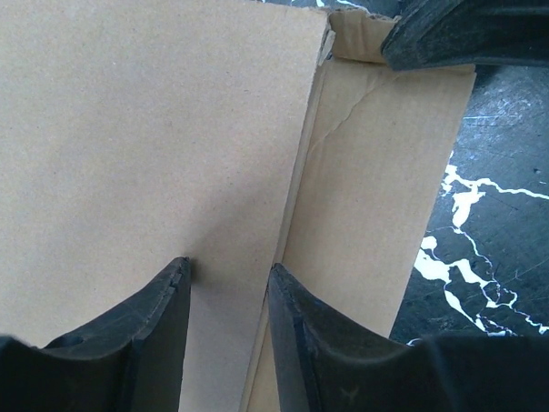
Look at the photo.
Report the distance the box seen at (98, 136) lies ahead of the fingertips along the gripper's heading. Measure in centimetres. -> Roughly 3.1 centimeters.
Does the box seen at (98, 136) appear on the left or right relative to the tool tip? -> Left, I think.
